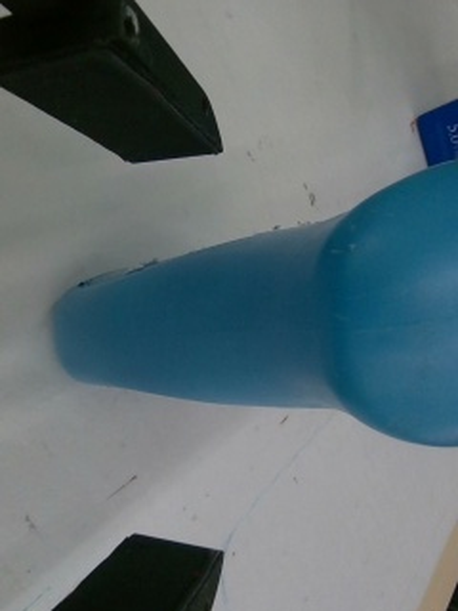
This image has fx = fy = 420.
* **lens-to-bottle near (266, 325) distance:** 8 cm.
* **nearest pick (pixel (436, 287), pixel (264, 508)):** Pixel (436, 287).
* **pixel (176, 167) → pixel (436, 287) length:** 18 cm.
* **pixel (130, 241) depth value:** 20 cm.
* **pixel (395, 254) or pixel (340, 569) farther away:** Pixel (340, 569).
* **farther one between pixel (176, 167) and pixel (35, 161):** Pixel (176, 167).
